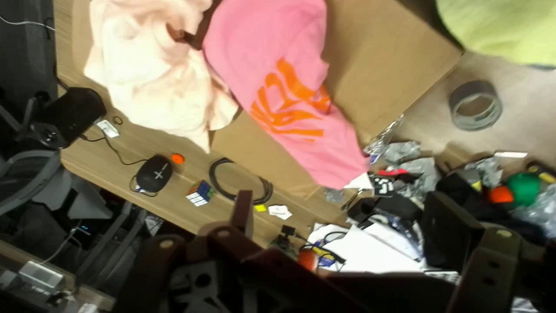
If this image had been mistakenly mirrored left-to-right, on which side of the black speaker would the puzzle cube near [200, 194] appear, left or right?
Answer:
Left.
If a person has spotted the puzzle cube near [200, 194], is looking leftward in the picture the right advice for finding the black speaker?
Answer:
Yes.
